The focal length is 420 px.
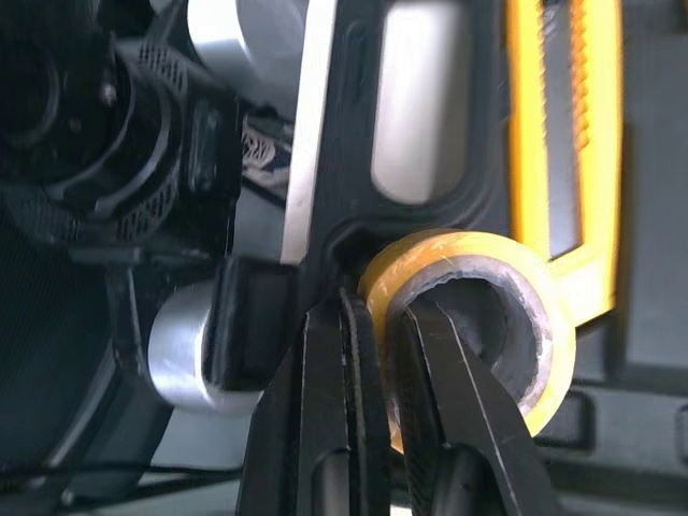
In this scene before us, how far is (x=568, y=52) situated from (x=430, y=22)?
0.048m

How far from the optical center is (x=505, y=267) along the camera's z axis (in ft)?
0.288

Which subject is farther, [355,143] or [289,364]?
[355,143]

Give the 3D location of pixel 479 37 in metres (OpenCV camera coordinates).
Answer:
(0.040, -0.064, 0.122)

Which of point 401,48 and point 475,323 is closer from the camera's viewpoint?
point 475,323

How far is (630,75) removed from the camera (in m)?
0.113

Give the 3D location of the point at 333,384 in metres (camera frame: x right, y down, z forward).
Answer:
(-0.002, 0.020, 0.065)

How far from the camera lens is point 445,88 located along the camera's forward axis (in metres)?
0.137

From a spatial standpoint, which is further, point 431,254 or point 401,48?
point 401,48

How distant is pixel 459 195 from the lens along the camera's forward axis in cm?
11.2

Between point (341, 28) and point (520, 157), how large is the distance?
6.4 centimetres

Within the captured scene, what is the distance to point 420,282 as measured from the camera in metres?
0.087

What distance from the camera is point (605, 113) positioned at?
0.109m

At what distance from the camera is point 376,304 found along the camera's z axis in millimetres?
87

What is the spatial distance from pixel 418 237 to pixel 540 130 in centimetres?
5.0

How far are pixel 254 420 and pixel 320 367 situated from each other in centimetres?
1.3

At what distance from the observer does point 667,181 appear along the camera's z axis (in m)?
0.106
